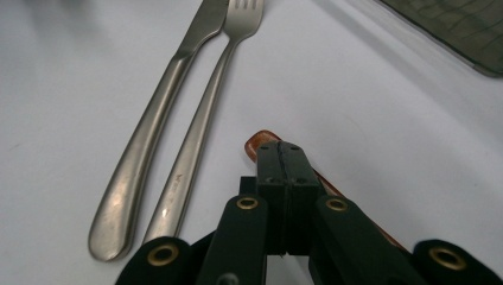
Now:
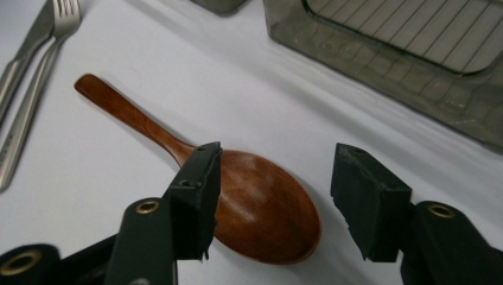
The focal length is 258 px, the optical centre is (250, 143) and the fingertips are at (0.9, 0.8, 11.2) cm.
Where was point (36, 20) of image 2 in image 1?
[201, 5]
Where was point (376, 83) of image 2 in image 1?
out of view
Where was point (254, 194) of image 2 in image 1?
out of view
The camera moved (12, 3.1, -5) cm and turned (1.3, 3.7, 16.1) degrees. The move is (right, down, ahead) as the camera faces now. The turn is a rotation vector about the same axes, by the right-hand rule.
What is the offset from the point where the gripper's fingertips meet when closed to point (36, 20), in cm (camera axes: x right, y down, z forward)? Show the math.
In image 1: (201, 5)
Lens distortion: small
Without the rotation = (201, 5) rotated by (-1.3, -3.7, -16.1) degrees = (148, 31)
Shift in x = 148 - 36 = 112 px
Pixels from centre = 148 - 250 = -102 px
Depth = (focal length * move right - pixels from centre * move ahead) / shift = (258 * 12 - (-102) * (-5)) / 112 = (3096 - 510) / 112 = 2586 / 112 = 23.1 cm
Right of the camera: about -19.3 cm
Down from the camera: about -11.1 cm
From the fingertips = (right, down, depth) - fingertips = (-19.3, -11.1, 23.1) - (0.9, 0.8, 11.2) = (-20.2, -11.9, 11.9) cm
Would the fingertips close on that exact spot? no
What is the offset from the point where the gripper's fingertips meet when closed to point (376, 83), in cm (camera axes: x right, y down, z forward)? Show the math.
In image 1: out of view, so can't triangulate
Depth by eye: about 13.1 cm
Right of the camera = (x - centre x) * depth / focal length = (376 - 250) * 13.1 / 258 = 6.4 cm
Down from the camera = (y - centre y) * depth / focal length = (83 - 143) * 13.1 / 258 = -3.0 cm
From the fingertips = (right, down, depth) - fingertips = (6.4, -3.0, 13.1) - (0.9, 0.8, 11.2) = (5.5, -3.8, 1.9) cm
Would the fingertips close on that exact spot? no
